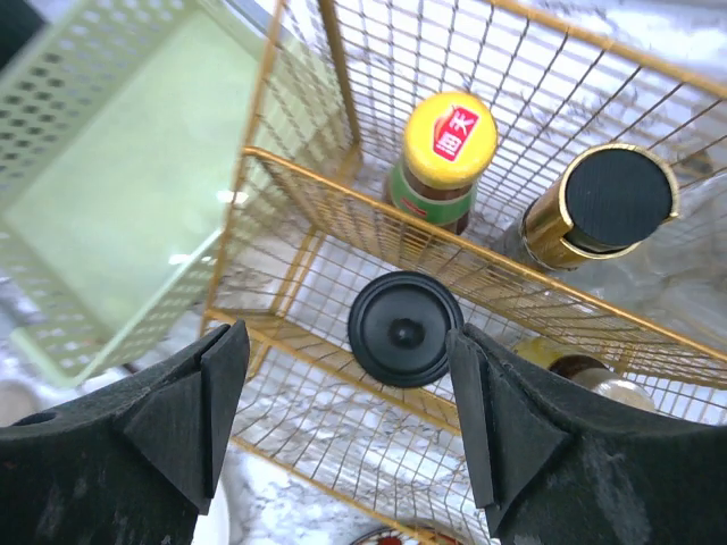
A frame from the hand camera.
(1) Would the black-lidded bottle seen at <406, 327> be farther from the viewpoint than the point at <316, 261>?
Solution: No.
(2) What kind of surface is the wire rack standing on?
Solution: A white and grey marbled surface
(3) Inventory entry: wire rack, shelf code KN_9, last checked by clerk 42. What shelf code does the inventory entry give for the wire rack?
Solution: KN_9
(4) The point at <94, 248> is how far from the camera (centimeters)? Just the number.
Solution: 40.1
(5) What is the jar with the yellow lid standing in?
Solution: A gold wire rack
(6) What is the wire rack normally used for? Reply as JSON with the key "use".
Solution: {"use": "holding and organizing jars and bottles"}
